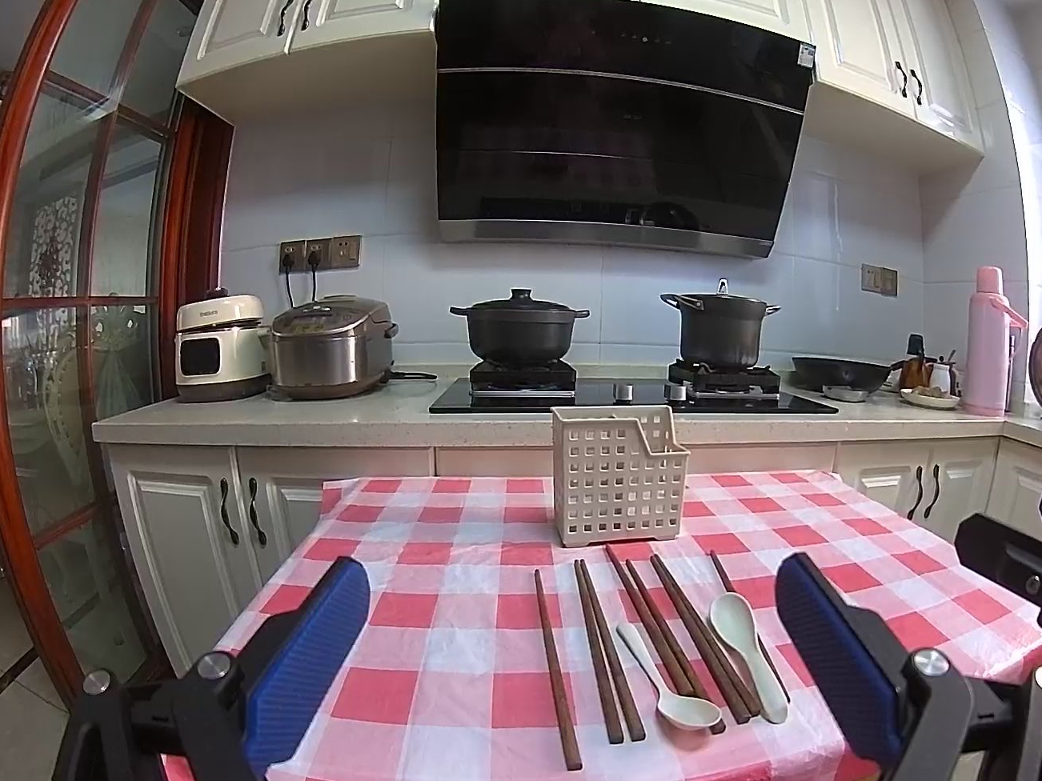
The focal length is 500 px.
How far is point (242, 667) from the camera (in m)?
0.068
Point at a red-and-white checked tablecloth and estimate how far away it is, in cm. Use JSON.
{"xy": [447, 649], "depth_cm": 35.7}
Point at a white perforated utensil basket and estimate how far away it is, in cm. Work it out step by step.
Location: (619, 477)
Edges: (554, 477), (686, 474)
Span in the image = √((686 - 554)² + (477 - 474)²) = 132 px
True span ≈ 15.0 cm
Depth = focal length × true span / span in the image = 500 × 15.0 / 132 = 56.8 cm
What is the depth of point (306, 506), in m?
0.777
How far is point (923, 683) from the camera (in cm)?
6.0
